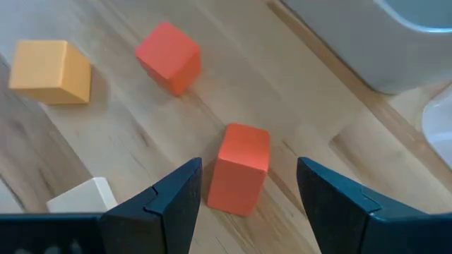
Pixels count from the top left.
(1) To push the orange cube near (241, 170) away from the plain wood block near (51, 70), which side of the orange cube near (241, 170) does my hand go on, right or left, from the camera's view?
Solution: Left
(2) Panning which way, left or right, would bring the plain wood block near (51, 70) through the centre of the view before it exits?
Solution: Left
